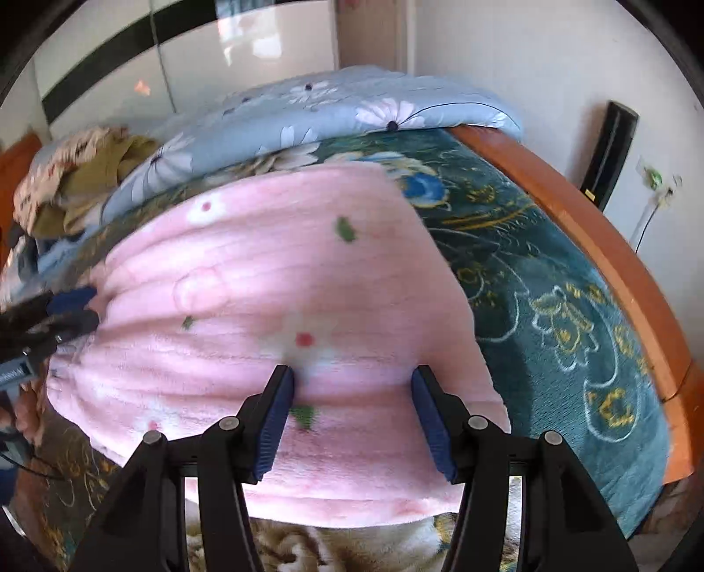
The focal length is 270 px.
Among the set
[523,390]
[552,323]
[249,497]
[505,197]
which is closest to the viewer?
[249,497]

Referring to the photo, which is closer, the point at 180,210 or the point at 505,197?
the point at 180,210

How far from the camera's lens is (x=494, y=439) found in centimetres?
6.2

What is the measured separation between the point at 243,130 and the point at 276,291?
370 mm

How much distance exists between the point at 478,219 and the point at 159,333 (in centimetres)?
26.8

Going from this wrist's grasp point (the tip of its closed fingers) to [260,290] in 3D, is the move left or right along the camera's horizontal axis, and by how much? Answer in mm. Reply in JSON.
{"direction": "left", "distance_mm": 48}

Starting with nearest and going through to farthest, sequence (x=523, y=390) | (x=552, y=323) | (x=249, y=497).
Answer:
(x=249, y=497)
(x=523, y=390)
(x=552, y=323)

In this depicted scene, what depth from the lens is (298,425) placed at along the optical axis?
0.324 ft

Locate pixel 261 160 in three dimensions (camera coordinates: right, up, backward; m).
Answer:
(-0.139, 0.219, -0.360)

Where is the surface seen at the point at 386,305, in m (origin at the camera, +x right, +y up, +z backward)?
(0.016, -0.002, -0.125)

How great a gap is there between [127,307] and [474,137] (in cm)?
49.5

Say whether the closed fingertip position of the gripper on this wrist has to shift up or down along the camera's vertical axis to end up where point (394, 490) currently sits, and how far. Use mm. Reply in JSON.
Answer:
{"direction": "down", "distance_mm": 36}

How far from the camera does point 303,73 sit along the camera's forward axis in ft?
3.721

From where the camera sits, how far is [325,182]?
17.1 cm

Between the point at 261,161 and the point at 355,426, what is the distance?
397mm

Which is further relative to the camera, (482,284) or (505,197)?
(505,197)

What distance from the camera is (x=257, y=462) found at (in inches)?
2.41

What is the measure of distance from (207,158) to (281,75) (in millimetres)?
1335

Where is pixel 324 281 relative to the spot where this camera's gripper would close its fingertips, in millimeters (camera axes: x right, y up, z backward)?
(-14, 47, -3)

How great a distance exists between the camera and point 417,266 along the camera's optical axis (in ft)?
0.448

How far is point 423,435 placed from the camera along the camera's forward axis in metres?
0.094

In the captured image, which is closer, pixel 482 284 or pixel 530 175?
pixel 482 284

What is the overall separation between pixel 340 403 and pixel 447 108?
48.2cm

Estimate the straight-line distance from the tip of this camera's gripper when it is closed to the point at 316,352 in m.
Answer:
0.026

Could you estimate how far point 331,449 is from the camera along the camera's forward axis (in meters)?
0.093

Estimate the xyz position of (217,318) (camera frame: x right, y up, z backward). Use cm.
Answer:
(-7.1, -0.8, -12.9)

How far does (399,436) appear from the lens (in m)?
0.095
